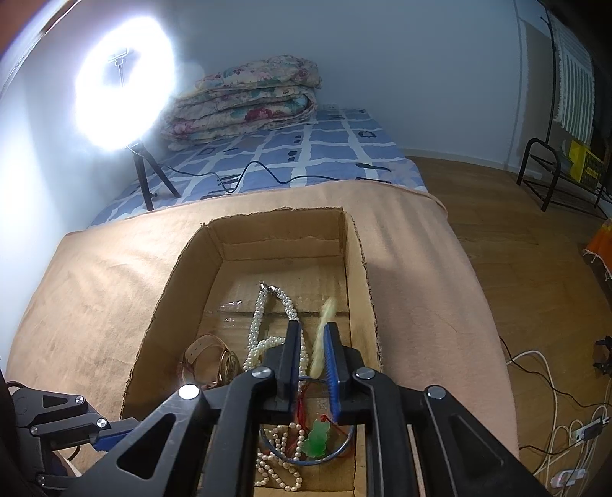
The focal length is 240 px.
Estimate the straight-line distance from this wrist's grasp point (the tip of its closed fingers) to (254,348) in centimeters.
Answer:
8.6

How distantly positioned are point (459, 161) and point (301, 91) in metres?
1.22

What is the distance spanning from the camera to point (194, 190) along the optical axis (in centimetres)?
51.2

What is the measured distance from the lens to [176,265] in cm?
20.7

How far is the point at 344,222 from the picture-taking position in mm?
243

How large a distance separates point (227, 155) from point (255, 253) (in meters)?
0.56

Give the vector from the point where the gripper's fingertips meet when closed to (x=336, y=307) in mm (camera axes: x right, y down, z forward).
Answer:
(27, 3, 96)

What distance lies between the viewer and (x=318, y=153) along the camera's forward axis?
0.58m

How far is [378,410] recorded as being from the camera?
61mm

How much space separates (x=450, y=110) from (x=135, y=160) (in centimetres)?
164.2

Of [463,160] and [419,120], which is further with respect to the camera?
[463,160]

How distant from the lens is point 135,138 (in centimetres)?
36.6

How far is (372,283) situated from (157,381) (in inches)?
9.07

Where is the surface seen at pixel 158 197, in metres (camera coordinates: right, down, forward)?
(-0.394, -0.182, 0.517)

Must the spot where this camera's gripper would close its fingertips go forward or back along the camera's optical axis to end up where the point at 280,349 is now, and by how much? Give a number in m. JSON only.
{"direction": "back", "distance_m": 0.030}

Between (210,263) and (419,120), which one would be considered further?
(419,120)

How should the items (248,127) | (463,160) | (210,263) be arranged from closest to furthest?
(210,263) < (248,127) < (463,160)

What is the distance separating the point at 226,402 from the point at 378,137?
2.683 ft

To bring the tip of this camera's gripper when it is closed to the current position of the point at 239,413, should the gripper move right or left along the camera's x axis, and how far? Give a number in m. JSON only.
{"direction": "left", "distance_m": 0.021}

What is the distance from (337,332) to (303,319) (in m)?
0.11

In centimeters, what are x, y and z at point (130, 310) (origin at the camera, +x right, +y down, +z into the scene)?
(-24.4, 6.1, 25.5)

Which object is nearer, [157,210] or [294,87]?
[157,210]

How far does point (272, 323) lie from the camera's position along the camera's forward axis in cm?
22.1

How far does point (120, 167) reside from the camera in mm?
666

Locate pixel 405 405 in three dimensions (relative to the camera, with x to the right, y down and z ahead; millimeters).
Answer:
(35, 49, 68)

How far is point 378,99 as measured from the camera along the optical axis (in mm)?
1094

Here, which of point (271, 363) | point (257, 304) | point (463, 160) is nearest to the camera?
point (271, 363)
